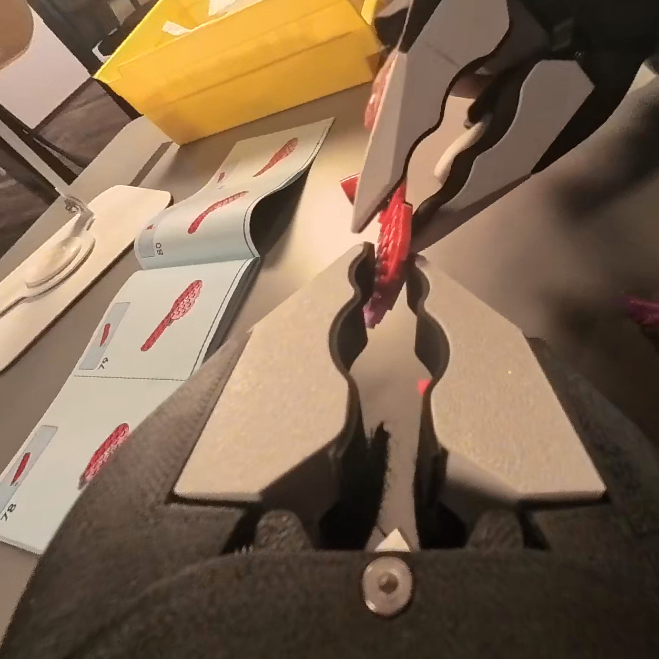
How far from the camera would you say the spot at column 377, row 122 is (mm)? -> It's 147 mm away.
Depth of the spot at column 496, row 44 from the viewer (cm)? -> Depth: 13.6 cm.
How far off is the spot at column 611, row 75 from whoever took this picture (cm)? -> About 14.0 cm.
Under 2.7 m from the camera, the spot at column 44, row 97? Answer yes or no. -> No
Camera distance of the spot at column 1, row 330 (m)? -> Depth: 0.437 m.
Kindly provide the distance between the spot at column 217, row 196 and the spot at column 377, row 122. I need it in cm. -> approx 25.1 cm
